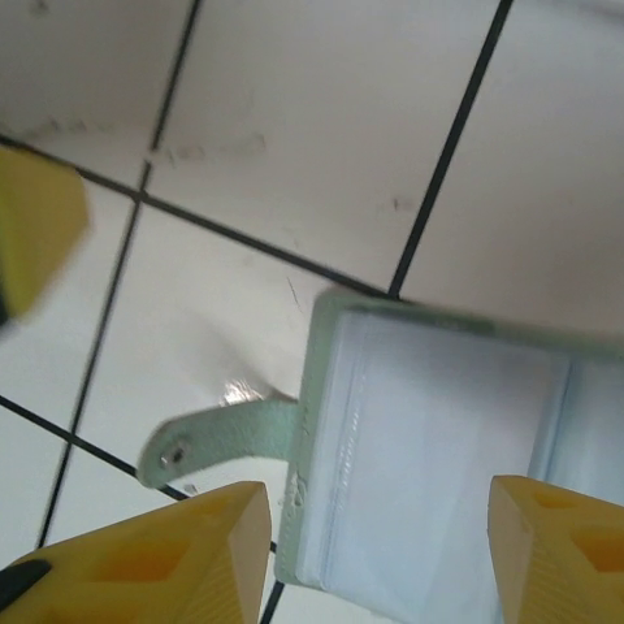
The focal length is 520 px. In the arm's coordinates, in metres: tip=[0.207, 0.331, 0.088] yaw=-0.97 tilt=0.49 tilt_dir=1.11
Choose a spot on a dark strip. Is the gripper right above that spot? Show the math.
Dark strip: pixel (498, 22)
Spot straight below the gripper: (432, 417)
Gap right in the picture ≈ 0.022 m
Gap up in the picture ≈ 0.119 m
Picture right, in the arm's axes = (cos(yaw), sin(yaw)) = (cos(-0.97), sin(-0.97)) = (0.565, -0.825)
Picture up, in the arm's axes = (-sin(yaw), cos(yaw)) = (0.825, 0.565)
Move = gap right × picture right + gap up × picture up = 0.022 × (0.565, -0.825) + 0.119 × (0.825, 0.565) = (0.111, 0.049) m
Goal = tip + move = (0.207, 0.331) + (0.111, 0.049) = (0.318, 0.380) m
Length of the move = √(0.111² + 0.049²) = 0.121 m
Lined up (within 0.02 m)? 0.121 ≥ 0.02, so no
